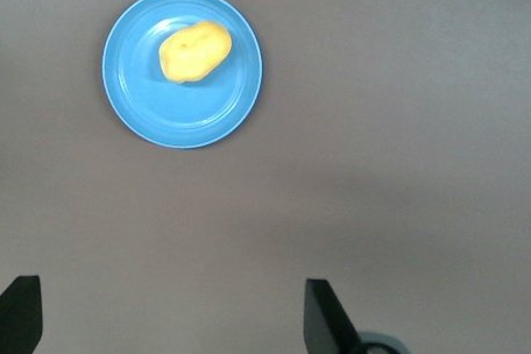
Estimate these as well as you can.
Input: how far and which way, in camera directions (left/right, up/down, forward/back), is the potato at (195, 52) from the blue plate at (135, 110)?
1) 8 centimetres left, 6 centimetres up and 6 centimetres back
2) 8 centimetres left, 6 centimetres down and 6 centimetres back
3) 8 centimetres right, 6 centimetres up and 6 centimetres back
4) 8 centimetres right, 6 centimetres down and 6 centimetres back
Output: 3
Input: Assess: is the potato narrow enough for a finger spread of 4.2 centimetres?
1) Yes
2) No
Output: 2
